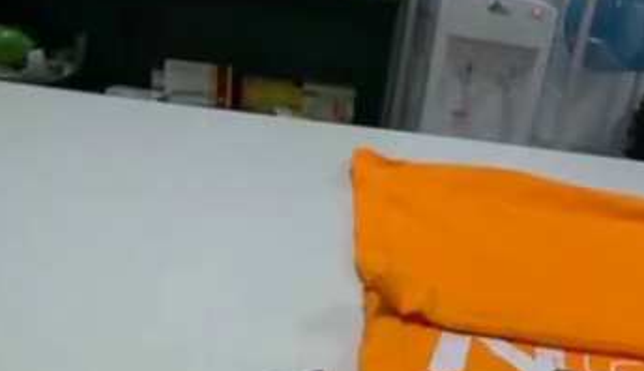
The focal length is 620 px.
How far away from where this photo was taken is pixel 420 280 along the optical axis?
1.054 ft

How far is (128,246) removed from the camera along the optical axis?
0.34m

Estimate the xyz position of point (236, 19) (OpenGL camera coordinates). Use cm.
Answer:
(-22.8, 45.7, -180.7)

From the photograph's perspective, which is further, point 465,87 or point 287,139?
point 465,87

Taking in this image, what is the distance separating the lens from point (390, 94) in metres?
1.74

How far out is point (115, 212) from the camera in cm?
37.4

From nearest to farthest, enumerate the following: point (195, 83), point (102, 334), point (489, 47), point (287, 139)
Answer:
point (102, 334)
point (287, 139)
point (489, 47)
point (195, 83)

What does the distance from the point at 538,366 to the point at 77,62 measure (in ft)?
5.67

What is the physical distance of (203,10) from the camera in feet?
5.90

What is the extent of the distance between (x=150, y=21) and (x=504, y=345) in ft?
5.60

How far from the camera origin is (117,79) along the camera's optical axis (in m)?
1.87

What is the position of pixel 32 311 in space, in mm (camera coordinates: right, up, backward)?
(-123, -55, -282)

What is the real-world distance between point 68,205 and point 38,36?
1.62m

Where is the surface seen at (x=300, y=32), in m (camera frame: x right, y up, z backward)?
(-0.053, 0.430, -1.816)

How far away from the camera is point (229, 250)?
0.35 m

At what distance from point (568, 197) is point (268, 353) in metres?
0.28

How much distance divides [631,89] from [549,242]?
1748 millimetres

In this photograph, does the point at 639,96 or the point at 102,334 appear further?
the point at 639,96

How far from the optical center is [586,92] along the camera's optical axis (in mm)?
1896

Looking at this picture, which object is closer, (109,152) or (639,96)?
(109,152)

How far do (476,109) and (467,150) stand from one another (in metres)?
1.05

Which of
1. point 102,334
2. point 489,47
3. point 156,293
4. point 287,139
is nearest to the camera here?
point 102,334

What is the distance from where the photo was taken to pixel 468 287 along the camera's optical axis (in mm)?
323
